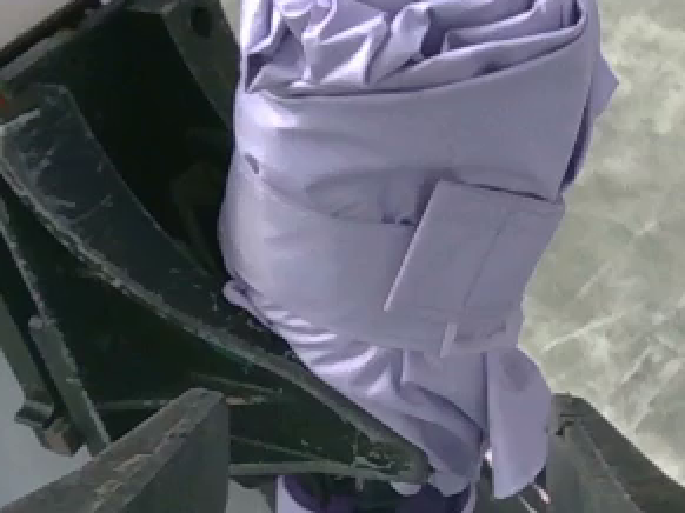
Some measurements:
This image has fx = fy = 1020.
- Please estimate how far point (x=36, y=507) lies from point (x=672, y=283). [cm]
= 32.6
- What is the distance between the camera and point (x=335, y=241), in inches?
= 7.9
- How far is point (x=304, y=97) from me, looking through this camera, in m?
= 0.177
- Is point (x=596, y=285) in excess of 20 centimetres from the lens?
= Yes
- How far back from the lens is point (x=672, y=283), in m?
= 0.386
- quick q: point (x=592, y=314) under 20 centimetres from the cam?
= No
